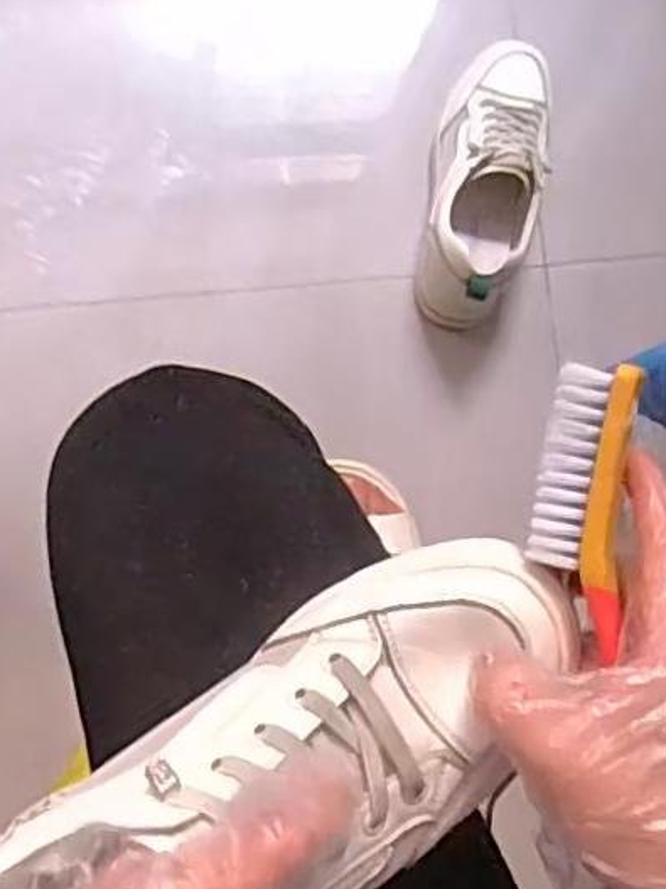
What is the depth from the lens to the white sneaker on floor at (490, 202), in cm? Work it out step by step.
Opposite edges: (507, 39), (465, 331)
True span across the view ≈ 22.8 cm
Span in pixels = sqrt((507 - 465)^2 + (331 - 39)^2) = 295 px
Focal length ≈ 950 px
Distance = focal length * true span / span in pixels = 950 * 22.8 / 295 = 73.4 cm
